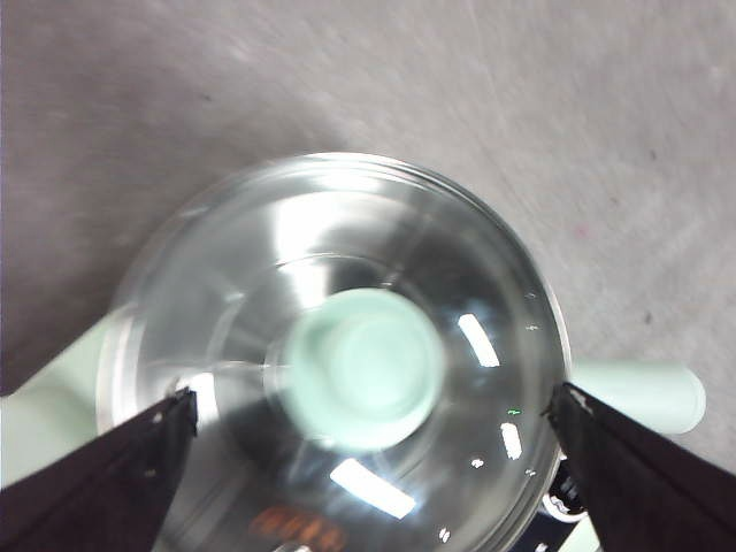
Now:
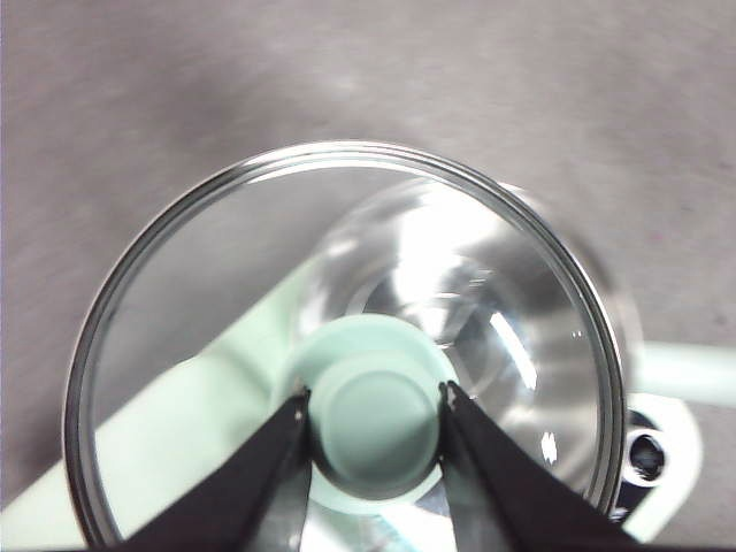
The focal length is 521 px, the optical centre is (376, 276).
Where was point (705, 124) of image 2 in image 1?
[634, 111]
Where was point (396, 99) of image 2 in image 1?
[298, 73]
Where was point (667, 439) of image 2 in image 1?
hidden
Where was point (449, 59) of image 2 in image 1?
[359, 30]
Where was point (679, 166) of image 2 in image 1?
[606, 155]
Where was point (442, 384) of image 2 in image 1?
moved
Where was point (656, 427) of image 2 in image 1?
hidden
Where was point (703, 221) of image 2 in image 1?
[630, 214]
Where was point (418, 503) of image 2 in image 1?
out of view
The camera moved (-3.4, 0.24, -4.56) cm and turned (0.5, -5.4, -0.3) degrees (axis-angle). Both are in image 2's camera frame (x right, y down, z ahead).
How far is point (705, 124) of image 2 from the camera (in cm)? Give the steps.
In image 1: (634, 111)
Lens distortion: small
Without the rotation = (634, 111) rotated by (-0.5, 5.4, 0.3) degrees = (698, 109)
Shift in y = 109 − 124 = -15 px
Pixels from centre = 109 − 276 = -167 px
Depth = (focal length × move down − pixels from centre × move ahead) / shift = (521 × 0.24 − (-167) × (-4.56)) / (-15) = (125.04 − 761.52) / (-15) = -636.48 / (-15) = 42.4 cm
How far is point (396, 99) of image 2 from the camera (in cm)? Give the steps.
In image 1: (298, 73)
Lens distortion: small
Without the rotation = (298, 73) rotated by (-0.5, 5.4, 0.3) degrees = (349, 80)
Shift in x = 349 − 396 = -47 px
Pixels from centre = 349 − 376 = -27 px
Depth = (focal length × move right − pixels from centre × move ahead) / shift = (521 × (-3.4) − (-27) × (-4.56)) / (-47) = (-1771.4 − 123.12) / (-47) = -1894.52 / (-47) = 40.3 cm
